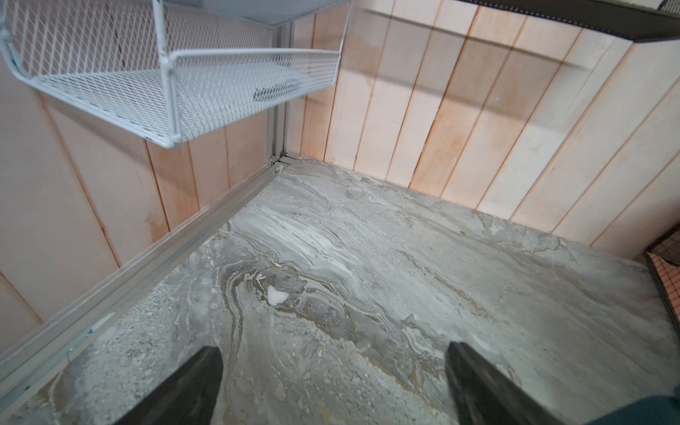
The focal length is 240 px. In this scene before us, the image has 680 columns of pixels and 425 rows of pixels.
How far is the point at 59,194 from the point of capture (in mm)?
200

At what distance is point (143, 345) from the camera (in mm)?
175

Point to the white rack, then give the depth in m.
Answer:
(184,73), 0.128 m

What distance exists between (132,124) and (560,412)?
0.368 m

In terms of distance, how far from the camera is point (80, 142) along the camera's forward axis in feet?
0.669

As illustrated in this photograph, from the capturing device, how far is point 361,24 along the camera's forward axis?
38.5 centimetres

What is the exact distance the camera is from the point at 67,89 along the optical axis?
6.28 inches

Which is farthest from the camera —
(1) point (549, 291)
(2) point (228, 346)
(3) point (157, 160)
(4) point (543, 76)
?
(4) point (543, 76)

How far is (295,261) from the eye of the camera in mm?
263

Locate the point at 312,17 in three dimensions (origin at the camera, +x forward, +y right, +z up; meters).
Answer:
(0.394, -0.036, 0.310)

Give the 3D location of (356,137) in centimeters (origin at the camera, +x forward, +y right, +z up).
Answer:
(47.4, 4.4, 14.8)

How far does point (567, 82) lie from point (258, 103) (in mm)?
444

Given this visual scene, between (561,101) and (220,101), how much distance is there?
1.571 ft

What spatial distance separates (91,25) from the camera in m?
0.180

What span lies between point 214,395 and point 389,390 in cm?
13.9

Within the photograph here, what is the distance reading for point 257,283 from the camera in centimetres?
23.2

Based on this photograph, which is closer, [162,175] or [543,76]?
[162,175]

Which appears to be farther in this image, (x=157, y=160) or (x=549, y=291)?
(x=549, y=291)
